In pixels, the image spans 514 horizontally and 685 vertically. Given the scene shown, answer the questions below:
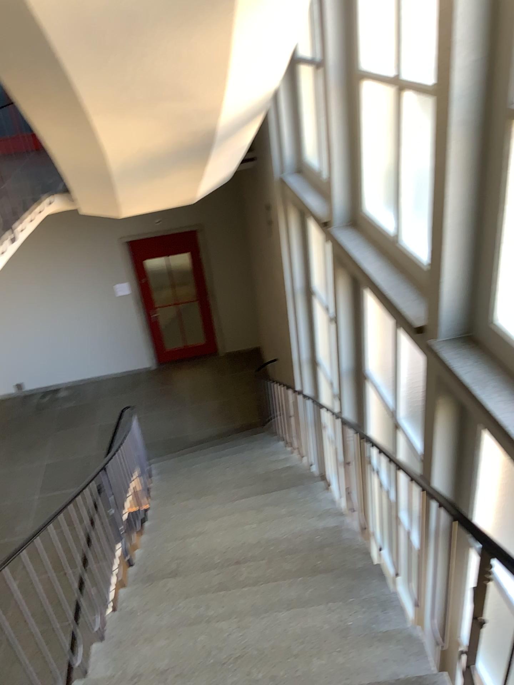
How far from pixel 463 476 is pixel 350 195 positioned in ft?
6.35

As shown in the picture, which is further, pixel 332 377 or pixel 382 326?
pixel 332 377

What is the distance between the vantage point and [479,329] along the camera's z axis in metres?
2.34

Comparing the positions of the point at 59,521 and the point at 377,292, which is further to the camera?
the point at 377,292

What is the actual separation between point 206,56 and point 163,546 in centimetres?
322

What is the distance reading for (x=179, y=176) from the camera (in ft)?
15.6

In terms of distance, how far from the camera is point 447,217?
2.28 meters

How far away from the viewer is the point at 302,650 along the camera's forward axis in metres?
2.62

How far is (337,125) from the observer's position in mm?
3758

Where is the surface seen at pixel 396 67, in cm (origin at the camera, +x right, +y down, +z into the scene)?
(72, -137, 289)

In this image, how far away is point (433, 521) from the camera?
9.16 feet

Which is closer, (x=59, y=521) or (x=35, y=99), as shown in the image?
(x=59, y=521)

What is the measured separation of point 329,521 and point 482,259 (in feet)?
8.37

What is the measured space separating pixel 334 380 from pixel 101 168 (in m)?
2.45

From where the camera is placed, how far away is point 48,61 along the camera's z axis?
8.48ft

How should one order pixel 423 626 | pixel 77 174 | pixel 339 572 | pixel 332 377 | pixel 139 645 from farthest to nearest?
pixel 332 377
pixel 77 174
pixel 339 572
pixel 139 645
pixel 423 626

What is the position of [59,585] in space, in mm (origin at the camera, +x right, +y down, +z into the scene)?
(-888, 1133, 2562)

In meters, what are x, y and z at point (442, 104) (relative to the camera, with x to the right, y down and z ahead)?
(0.69, -0.86, 2.12)

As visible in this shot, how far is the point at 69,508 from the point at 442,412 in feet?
6.35

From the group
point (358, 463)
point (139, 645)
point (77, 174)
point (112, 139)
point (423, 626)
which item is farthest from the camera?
point (77, 174)

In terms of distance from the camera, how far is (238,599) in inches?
125

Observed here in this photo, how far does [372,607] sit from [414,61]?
2.66 m

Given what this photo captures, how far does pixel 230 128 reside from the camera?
399cm
